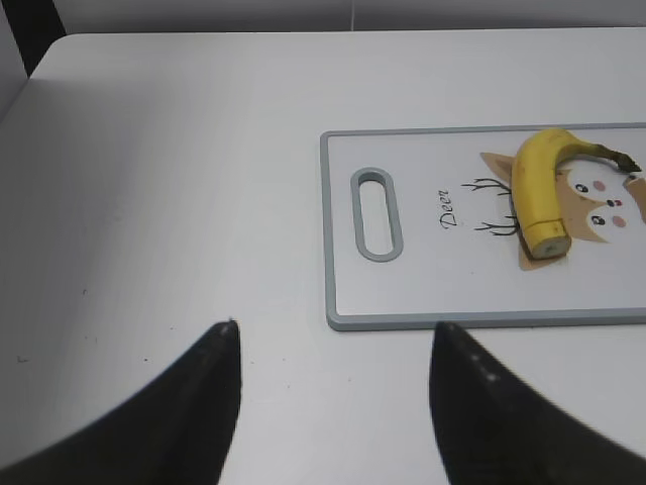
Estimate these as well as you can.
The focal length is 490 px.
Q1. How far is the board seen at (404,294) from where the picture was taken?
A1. 39.9 centimeters

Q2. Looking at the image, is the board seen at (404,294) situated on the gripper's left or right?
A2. right

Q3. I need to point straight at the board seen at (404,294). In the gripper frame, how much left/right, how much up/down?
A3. right: 5.9 centimeters, down: 11.9 centimeters

